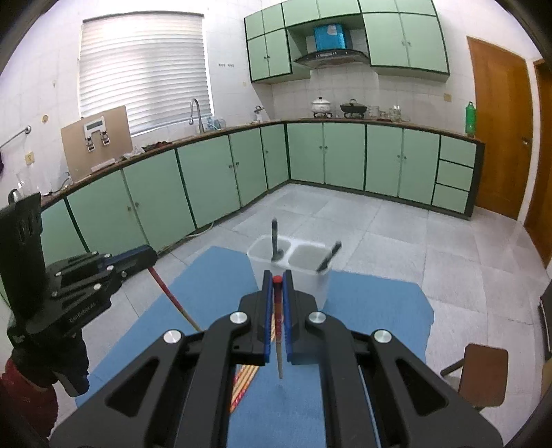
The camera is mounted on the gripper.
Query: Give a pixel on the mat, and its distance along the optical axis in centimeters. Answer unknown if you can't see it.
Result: (373, 303), 38 centimetres
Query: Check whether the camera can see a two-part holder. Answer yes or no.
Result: Yes.
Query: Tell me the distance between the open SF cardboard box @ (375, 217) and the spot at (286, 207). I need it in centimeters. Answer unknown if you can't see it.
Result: unknown
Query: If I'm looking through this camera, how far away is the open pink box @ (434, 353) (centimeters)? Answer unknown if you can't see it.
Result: unknown
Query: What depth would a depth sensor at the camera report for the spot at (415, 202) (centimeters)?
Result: Approx. 171 centimetres.
